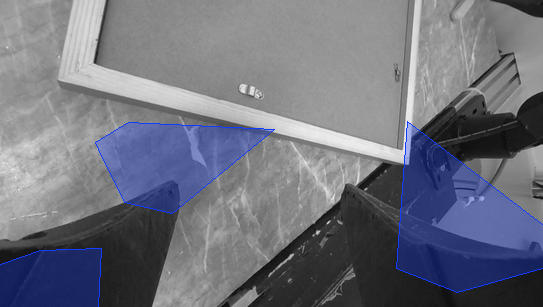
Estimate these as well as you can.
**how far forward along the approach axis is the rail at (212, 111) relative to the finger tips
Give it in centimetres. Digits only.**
7.0

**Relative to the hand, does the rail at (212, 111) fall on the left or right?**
left

